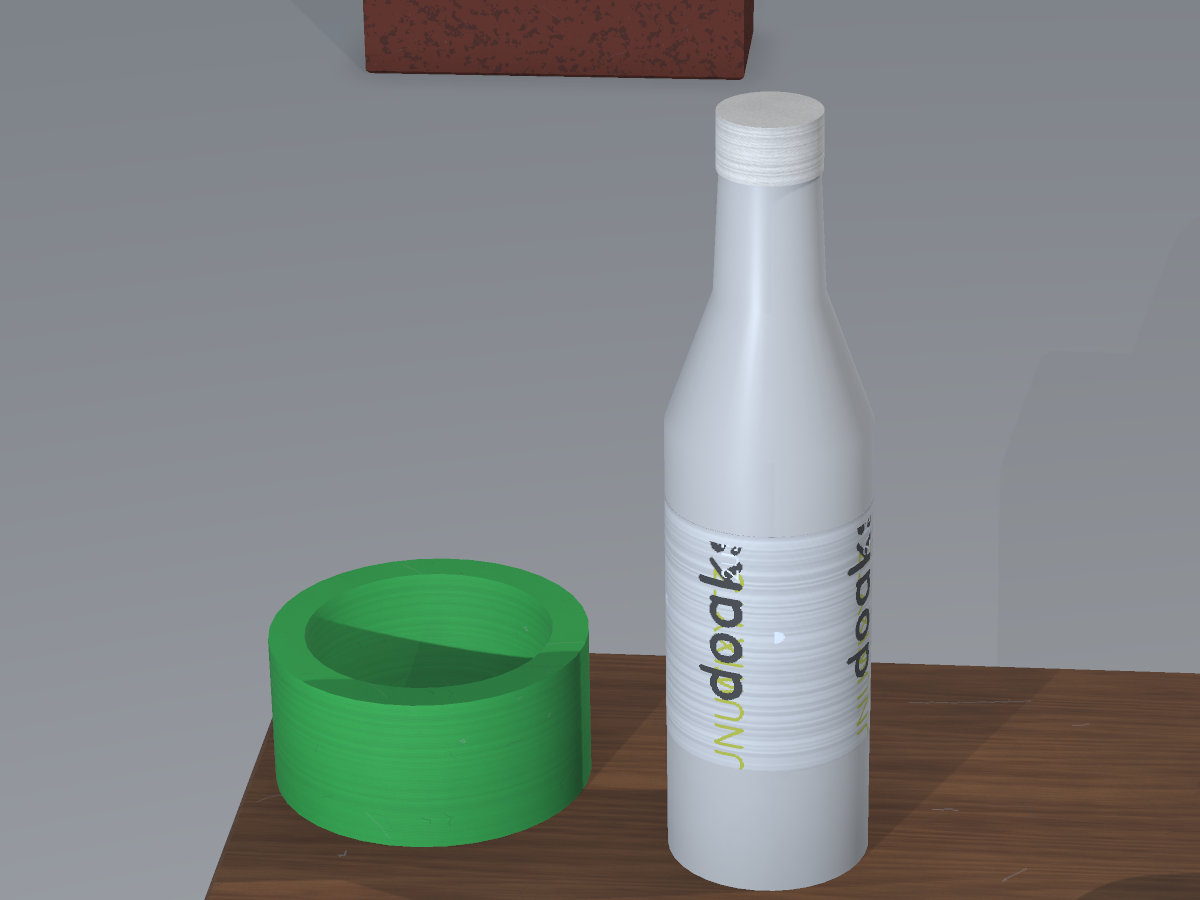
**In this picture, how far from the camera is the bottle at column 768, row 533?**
The camera is 1.07 meters from the bottle at column 768, row 533.

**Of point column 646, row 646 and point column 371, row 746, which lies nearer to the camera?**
Point column 371, row 746 sits closer.

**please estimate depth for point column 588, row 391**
Maybe 3.17 meters.

